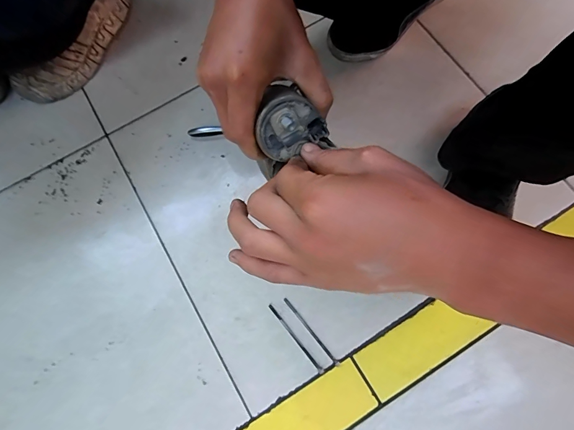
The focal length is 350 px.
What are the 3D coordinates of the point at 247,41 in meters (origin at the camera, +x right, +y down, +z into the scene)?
(-0.029, -0.124, 0.253)

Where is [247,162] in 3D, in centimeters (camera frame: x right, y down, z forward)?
(-6.6, -8.9, 59.2)

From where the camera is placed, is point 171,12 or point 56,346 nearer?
point 56,346

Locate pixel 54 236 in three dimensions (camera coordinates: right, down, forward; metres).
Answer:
(-0.380, 0.035, 0.578)

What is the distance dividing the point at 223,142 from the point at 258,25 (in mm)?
368

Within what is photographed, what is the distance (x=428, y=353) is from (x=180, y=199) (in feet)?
1.489

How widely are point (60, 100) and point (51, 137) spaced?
7.8 centimetres

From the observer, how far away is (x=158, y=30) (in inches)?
27.30

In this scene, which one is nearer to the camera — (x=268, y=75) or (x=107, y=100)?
(x=268, y=75)

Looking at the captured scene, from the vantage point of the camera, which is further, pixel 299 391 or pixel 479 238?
pixel 299 391

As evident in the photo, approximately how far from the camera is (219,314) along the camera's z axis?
534mm

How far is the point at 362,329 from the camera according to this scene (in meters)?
0.515

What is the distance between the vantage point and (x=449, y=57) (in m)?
0.644

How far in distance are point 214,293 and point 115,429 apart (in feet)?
0.737

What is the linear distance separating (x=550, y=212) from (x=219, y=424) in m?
0.592

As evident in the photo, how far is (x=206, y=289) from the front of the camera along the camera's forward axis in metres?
0.544

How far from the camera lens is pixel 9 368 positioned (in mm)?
522

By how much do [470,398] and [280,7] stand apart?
1.766 ft

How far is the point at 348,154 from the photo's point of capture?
0.730 ft

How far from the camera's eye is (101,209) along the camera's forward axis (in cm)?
58.6

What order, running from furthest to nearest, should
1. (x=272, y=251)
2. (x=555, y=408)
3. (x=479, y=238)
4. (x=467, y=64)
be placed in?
(x=467, y=64) → (x=555, y=408) → (x=272, y=251) → (x=479, y=238)

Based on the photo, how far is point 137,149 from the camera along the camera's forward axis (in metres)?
0.614

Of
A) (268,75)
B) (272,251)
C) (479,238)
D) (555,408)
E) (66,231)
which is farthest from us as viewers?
(66,231)
